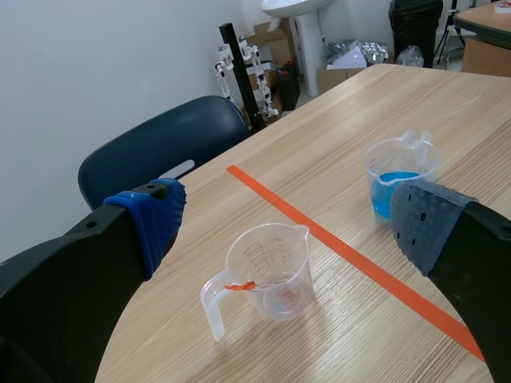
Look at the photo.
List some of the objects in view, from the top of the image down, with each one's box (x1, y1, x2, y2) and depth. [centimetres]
1. black trash bin: [389, 0, 443, 68], 204.0 cm
2. cardboard box: [246, 18, 295, 68], 241.1 cm
3. clear plastic bag: [395, 45, 424, 67], 214.0 cm
4. cardboard box: [318, 53, 394, 94], 229.8 cm
5. cardboard box: [247, 62, 279, 90], 237.6 cm
6. cardboard box: [241, 91, 283, 125], 232.6 cm
7. dark blue chair: [78, 97, 250, 210], 81.9 cm
8. clear plastic measuring cup: [363, 130, 442, 219], 45.6 cm
9. orange tape strip: [227, 165, 485, 361], 33.7 cm
10. clear plastic measuring cup: [200, 223, 314, 341], 40.8 cm

